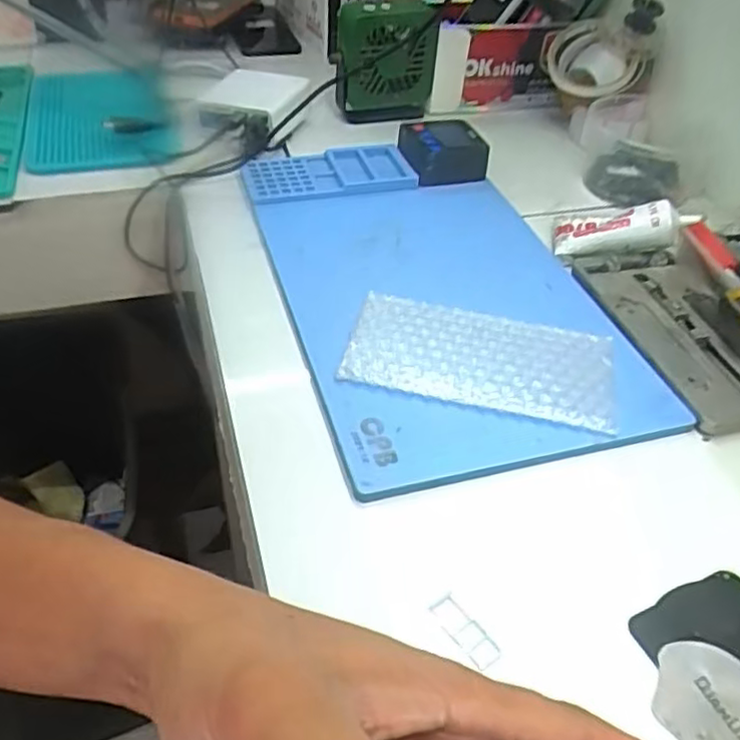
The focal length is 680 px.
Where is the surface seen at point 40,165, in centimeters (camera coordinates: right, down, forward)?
(-28.5, -17.7, 58.9)

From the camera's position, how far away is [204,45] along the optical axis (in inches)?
29.46

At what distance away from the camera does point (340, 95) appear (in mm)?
692

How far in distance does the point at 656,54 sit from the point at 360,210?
1.089 feet

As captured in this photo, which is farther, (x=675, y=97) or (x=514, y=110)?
(x=514, y=110)

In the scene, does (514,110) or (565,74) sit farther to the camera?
(514,110)

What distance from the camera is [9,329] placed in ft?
2.998

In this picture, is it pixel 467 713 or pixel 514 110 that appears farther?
pixel 514 110

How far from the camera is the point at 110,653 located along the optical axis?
22.0 cm

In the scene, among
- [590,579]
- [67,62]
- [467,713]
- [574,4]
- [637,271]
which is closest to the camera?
[467,713]

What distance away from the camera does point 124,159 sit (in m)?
0.606

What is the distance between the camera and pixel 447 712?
18.9cm

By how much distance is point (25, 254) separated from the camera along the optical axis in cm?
58.8

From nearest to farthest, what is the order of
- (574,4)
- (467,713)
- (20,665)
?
(467,713) < (20,665) < (574,4)

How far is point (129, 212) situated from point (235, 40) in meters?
0.333

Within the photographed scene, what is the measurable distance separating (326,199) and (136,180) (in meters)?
0.168

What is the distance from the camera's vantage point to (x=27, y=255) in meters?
0.590

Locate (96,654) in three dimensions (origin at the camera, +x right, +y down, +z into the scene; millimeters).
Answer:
(-90, 94, 225)

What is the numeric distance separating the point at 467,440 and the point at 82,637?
0.230 m

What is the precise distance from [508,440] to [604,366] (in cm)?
8.9

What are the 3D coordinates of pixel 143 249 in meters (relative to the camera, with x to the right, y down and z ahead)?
(-0.204, -0.109, 0.612)

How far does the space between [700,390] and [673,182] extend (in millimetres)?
280

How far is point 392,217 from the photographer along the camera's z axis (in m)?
0.570
